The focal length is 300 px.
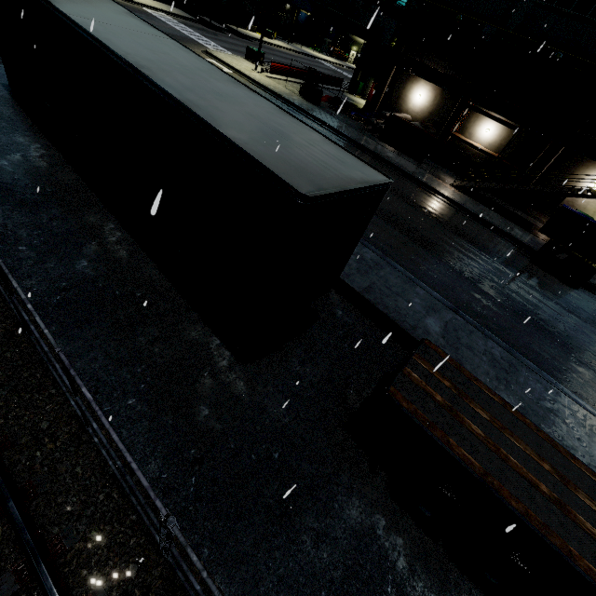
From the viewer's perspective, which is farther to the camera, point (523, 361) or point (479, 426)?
point (523, 361)

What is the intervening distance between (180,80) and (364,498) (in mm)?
8665

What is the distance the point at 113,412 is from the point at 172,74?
21.3 feet

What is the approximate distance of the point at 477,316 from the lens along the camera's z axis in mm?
10688

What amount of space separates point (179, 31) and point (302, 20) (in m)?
56.3

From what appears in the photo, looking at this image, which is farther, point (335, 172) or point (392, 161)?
point (392, 161)

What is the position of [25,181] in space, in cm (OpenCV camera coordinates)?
(-760, -326, 831)

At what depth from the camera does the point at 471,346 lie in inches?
349

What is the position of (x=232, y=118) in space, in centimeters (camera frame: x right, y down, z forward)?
(-115, -314, 523)

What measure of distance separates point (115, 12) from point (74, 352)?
9.60 m

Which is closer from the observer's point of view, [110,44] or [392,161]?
[110,44]

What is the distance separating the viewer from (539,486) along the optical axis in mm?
4859

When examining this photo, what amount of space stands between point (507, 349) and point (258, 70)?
1259 inches

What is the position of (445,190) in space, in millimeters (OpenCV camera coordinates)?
(9929, -7236, 20047)

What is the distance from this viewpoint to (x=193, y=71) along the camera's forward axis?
6637 mm

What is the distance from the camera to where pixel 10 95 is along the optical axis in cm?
1138

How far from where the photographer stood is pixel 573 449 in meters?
7.29

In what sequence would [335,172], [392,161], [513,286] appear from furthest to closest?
[392,161]
[513,286]
[335,172]

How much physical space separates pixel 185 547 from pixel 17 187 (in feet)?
32.4

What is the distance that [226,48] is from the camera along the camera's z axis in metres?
32.8

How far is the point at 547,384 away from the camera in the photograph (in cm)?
877

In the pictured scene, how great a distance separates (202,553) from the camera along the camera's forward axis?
400 centimetres

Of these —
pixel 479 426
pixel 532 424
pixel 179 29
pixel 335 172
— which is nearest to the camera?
pixel 335 172
